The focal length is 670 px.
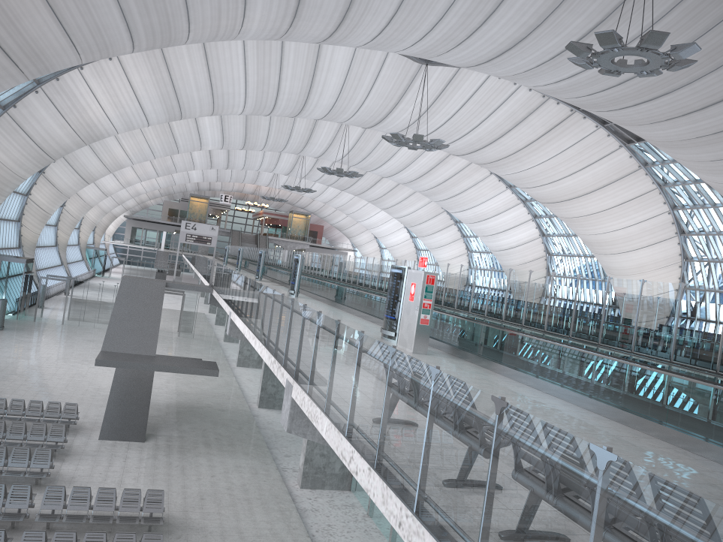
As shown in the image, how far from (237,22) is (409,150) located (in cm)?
3647

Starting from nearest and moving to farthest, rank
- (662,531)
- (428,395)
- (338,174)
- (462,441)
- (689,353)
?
(662,531), (462,441), (428,395), (689,353), (338,174)

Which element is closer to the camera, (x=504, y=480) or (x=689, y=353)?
(x=504, y=480)

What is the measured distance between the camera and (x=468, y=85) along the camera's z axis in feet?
135

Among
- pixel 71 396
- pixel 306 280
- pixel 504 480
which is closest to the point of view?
pixel 504 480

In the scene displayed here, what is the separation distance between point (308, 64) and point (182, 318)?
65.5ft

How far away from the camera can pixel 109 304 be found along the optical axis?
45928 mm

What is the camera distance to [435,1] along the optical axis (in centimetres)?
2520

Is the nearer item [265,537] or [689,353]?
[689,353]

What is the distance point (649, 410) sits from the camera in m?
9.23

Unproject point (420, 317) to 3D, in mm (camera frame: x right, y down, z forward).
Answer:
(1284, 1011, 14589)

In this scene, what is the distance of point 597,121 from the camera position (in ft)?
140

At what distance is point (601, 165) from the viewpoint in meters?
45.9

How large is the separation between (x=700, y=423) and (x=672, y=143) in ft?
99.1

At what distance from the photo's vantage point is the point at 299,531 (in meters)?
16.6

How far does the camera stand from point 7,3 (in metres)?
20.7

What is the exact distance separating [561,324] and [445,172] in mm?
50418

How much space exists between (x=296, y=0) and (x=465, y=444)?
23555mm

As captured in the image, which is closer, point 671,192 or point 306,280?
point 306,280

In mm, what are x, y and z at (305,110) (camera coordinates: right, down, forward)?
(-3806, -10845, 44993)

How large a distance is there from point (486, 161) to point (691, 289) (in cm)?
4029

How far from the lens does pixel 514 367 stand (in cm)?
1283

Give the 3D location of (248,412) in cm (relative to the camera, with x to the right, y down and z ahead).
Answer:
(-474, 592, 2796)
